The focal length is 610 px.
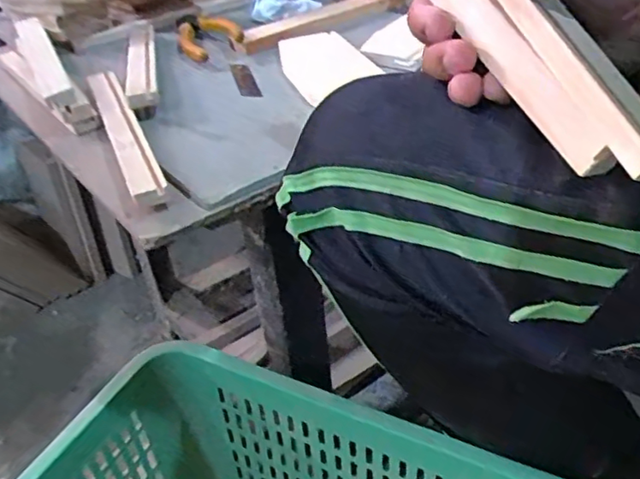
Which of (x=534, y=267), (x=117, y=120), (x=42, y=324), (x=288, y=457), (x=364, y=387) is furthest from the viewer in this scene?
(x=42, y=324)

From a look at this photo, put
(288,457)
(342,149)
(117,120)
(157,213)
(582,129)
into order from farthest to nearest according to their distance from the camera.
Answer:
(288,457)
(117,120)
(157,213)
(342,149)
(582,129)

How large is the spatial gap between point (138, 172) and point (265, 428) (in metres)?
0.255

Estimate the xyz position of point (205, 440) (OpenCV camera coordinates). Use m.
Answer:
(-0.111, 0.195, 0.594)

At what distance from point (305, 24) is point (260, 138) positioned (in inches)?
9.17

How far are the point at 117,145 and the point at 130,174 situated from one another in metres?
0.043

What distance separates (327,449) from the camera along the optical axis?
0.497m

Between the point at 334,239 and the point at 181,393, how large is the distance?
0.270 m

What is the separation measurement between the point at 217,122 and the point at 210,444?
1.023ft

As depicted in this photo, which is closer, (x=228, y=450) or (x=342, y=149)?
(x=342, y=149)

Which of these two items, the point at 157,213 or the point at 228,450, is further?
the point at 228,450

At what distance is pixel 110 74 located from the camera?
55.2 centimetres

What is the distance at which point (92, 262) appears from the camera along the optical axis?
110.1cm

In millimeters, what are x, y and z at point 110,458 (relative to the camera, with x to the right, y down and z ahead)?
(-172, 180, 502)

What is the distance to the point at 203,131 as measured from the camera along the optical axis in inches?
18.89

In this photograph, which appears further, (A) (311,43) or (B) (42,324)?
(B) (42,324)

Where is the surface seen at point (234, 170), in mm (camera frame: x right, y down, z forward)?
(-61, -49, 435)

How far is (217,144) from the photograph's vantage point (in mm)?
467

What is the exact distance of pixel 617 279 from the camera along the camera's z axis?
0.918 feet

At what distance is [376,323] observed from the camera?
0.390 m

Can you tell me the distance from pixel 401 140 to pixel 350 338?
18.85 inches

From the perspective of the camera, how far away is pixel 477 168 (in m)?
0.305

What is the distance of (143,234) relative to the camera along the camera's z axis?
374 mm
